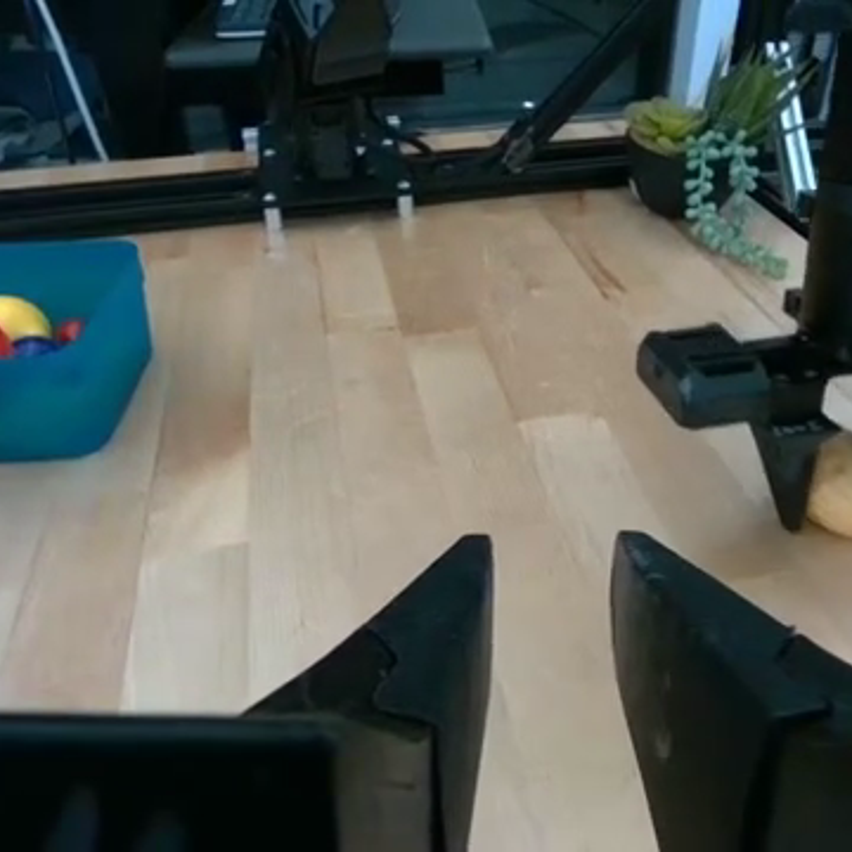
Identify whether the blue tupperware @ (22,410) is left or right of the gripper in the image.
Left.

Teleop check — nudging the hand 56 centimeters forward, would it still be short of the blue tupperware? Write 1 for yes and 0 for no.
0

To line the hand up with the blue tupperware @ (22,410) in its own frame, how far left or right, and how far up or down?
Left: 23.3 centimeters; down: 5.9 centimeters.

